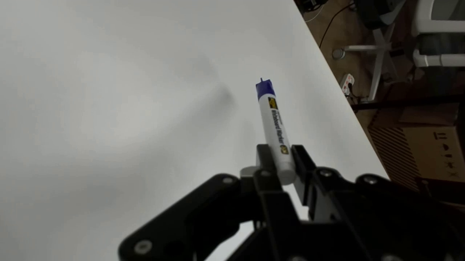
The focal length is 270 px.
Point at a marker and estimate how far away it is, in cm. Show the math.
Pixel: (274, 123)
Edge pixels: (264, 134), (284, 128)
Size in the image = sqrt((284 - 264)^2 + (134 - 128)^2) = 21 px
Real size: about 1.4 cm
Depth = focal length * real size / size in the image = 270 * 1.4 / 21 = 18.0 cm
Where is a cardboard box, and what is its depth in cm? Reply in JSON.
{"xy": [423, 152], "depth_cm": 175.5}
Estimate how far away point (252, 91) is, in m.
0.31
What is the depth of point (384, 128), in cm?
179.3
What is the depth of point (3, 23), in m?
0.18
